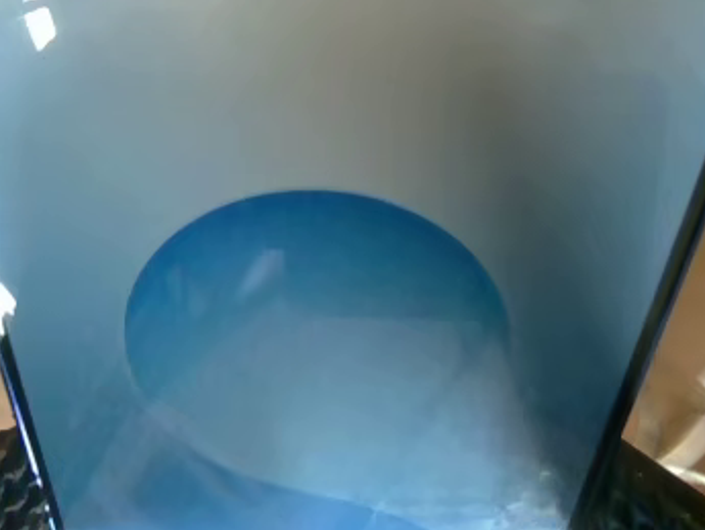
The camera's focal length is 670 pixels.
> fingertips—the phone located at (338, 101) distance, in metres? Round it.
0.06 metres
